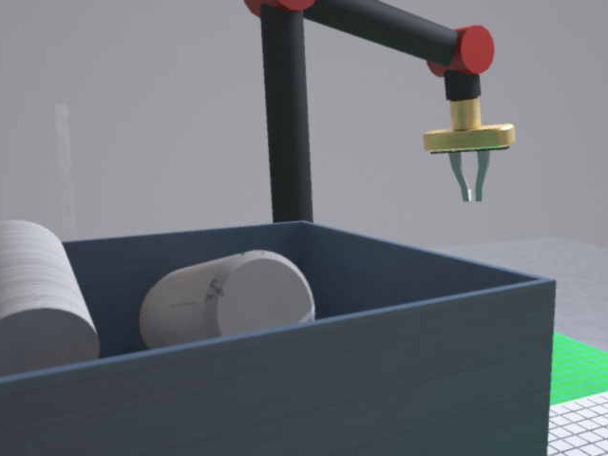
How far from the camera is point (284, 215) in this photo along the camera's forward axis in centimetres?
82.5

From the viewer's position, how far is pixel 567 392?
2.408 ft

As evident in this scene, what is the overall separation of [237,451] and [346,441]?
0.187 ft

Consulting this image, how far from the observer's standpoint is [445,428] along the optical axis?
1.086 ft

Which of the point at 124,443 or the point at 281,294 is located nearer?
the point at 124,443

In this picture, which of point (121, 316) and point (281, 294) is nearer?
point (281, 294)

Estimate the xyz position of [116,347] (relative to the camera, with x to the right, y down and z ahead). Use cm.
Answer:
(-16.0, 10.1, 53.8)

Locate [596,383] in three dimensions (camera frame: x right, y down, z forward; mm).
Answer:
(358, 191, 760)

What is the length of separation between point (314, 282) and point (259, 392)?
0.328m

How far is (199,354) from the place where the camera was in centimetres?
25.7

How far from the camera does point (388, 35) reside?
0.874 meters

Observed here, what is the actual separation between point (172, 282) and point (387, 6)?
22.64 inches

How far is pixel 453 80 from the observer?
962 millimetres

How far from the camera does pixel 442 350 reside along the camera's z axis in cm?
32.3

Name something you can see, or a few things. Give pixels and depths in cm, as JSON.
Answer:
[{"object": "mug", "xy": [17, 303], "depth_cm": 35.2}, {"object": "jar", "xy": [225, 299], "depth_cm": 38.8}]

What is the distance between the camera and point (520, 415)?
0.360 m

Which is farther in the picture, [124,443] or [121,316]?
[121,316]

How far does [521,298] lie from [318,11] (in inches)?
22.56
